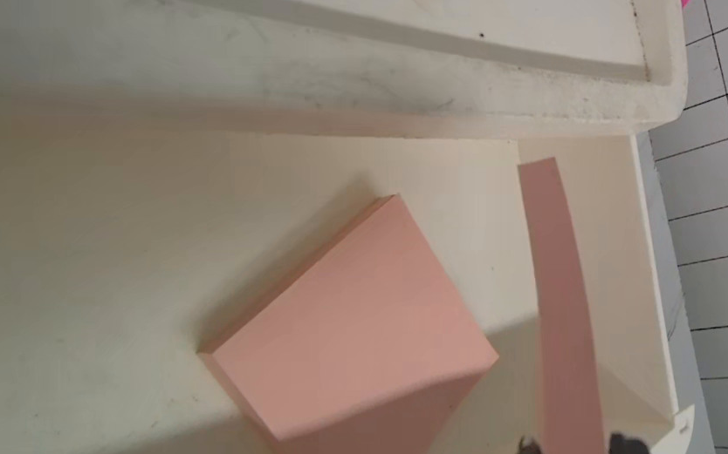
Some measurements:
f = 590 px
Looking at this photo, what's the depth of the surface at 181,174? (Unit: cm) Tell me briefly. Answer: The surface at 181,174 sits 19.8 cm from the camera.
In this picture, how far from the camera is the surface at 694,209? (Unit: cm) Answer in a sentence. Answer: The picture puts the surface at 694,209 at a depth of 68.6 cm.
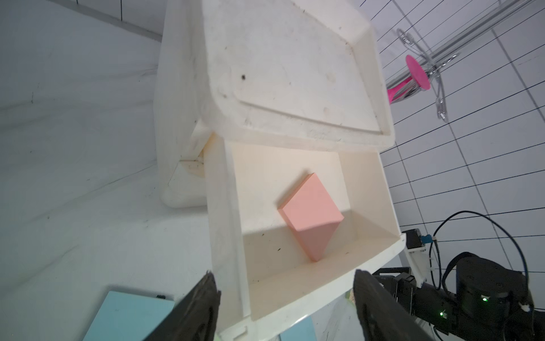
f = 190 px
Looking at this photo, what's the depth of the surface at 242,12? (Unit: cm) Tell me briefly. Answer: The surface at 242,12 sits 16.9 cm from the camera.
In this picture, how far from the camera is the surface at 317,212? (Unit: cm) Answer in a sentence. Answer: The picture puts the surface at 317,212 at a depth of 25.0 cm.
